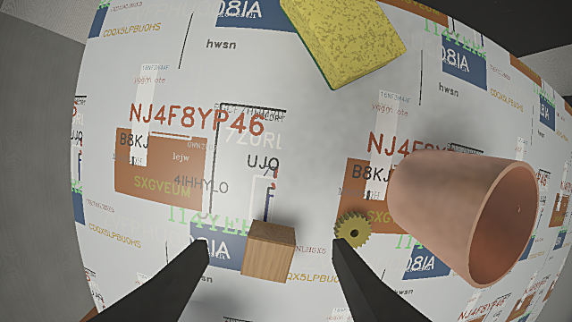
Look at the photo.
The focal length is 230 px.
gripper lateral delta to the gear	Right 6.3 centimeters.
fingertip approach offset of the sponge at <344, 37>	3.0 centimeters.
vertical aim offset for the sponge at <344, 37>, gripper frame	Up 12.9 centimeters.
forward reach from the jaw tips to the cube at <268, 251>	3.8 centimeters.
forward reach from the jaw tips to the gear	6.1 centimeters.
